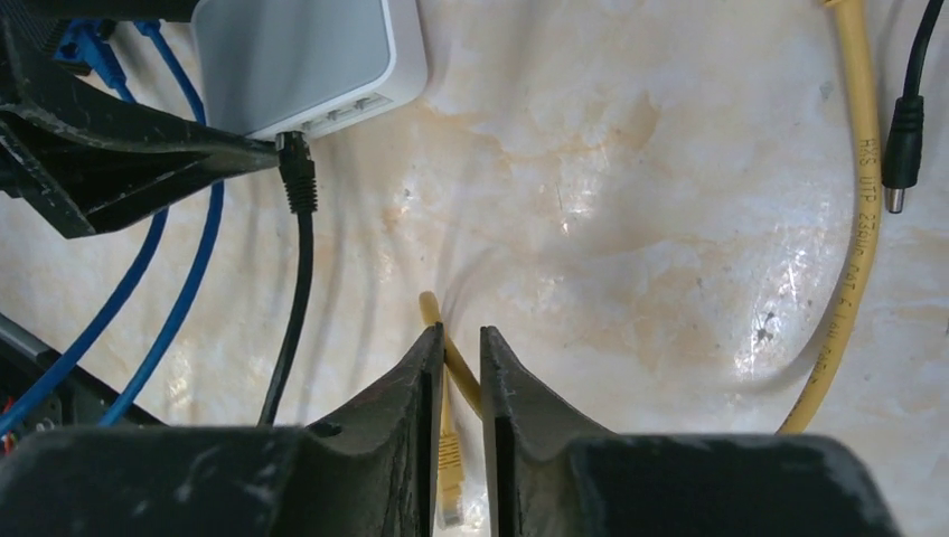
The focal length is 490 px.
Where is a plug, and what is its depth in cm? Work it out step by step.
Location: (904, 142)
Edges: (893, 213), (913, 96)
Span in the image = √((913 − 893)² + (213 − 96)²) = 119 px
Real span ≈ 3.5 cm
Distance = focal length × real span / span in the image = 490 × 3.5 / 119 = 14.4 cm
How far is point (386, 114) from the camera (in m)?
0.214
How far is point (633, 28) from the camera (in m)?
0.168
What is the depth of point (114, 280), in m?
0.327
